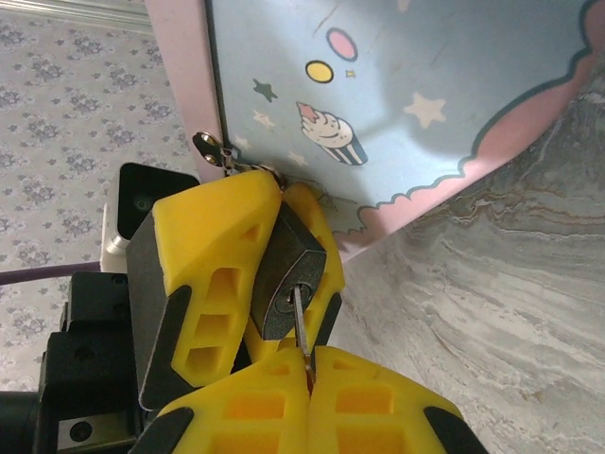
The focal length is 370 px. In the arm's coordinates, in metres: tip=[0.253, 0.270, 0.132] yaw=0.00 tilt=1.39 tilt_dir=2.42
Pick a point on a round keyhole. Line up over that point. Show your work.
Round keyhole: pixel (287, 301)
Going straight down, the gripper lands: right of the picture
Error right in the picture ≈ -0.005 m
Error up in the picture ≈ 0.017 m
Picture right, in the arm's axes = (cos(yaw), sin(yaw)) = (cos(0.00), sin(0.00)) = (1.000, 0.000)
Picture up, in the arm's axes = (-sin(yaw), cos(yaw)) = (0.000, 1.000)
Move = error right × picture right + error up × picture up = -0.005 × (1.000, 0.000) + 0.017 × (0.000, 1.000) = (-0.005, 0.017) m
Goal = tip + move = (0.253, 0.270) + (-0.005, 0.017) = (0.248, 0.287) m
Distance to move = √((-0.005)² + 0.017²) = 0.018 m
Lined up before moving (within 0.02 m)? 0.018 < 0.02, so yes
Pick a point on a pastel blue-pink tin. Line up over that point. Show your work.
Pastel blue-pink tin: pixel (425, 95)
Going straight down, the gripper lands: right of the picture
Error right in the picture ≈ 0.049 m (measured in the arm's xy plane; from this camera angle, the point appears left of the landing spot)
Error up in the picture ≈ 0.047 m
Picture right, in the arm's axes = (cos(yaw), sin(yaw)) = (cos(0.00), sin(0.00)) = (1.000, 0.000)
Picture up, in the arm's axes = (-sin(yaw), cos(yaw)) = (0.000, 1.000)
Move = error right × picture right + error up × picture up = 0.049 × (1.000, 0.000) + 0.047 × (0.000, 1.000) = (0.049, 0.047) m
Goal = tip + move = (0.253, 0.270) + (0.049, 0.047) = (0.302, 0.317) m
Distance to move = √(0.049² + 0.047²) = 0.068 m
Lined up before moving (within 0.02 m)? 0.068 ≥ 0.02, so no
